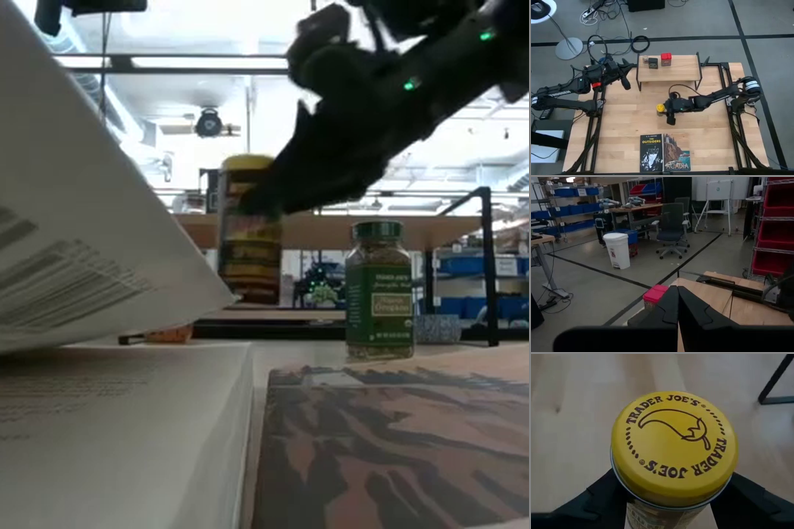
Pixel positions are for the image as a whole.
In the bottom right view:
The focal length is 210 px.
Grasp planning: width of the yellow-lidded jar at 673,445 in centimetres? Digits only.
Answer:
4.5
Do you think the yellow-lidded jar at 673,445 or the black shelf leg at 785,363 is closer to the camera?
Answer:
yellow-lidded jar
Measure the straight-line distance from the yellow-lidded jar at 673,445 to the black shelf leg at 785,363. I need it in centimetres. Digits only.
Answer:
24.6
